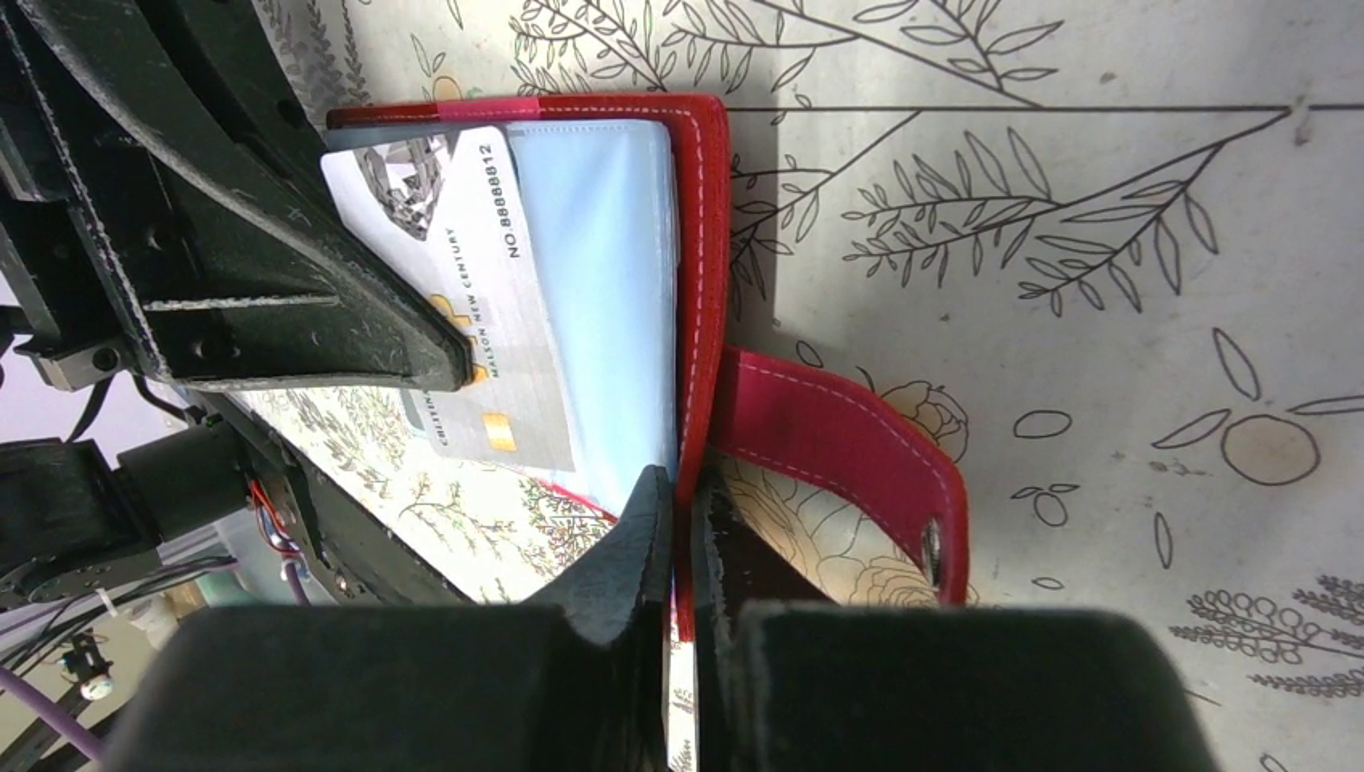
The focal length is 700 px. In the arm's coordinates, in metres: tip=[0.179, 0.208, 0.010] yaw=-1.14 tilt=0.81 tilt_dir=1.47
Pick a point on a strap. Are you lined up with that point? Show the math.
Strap: pixel (803, 422)
Going straight down, the gripper lands at: (707, 464)
Error right in the picture: about 0.027 m
Error up in the picture: about 0.024 m
Picture right, in the arm's axes = (cos(yaw), sin(yaw)) = (cos(-1.14), sin(-1.14)) = (0.418, -0.909)
Picture up, in the arm's axes = (-sin(yaw), cos(yaw)) = (0.909, 0.418)
Move = error right * picture right + error up * picture up = 0.027 * (0.418, -0.909) + 0.024 * (0.909, 0.418) = (0.033, -0.015) m
Goal = tip + move = (0.179, 0.208) + (0.033, -0.015) = (0.212, 0.193) m
Distance to move = sqrt(0.033^2 + (-0.015)^2) = 0.036 m
Lined up (within 0.02 m)? 0.036 >= 0.02, so no
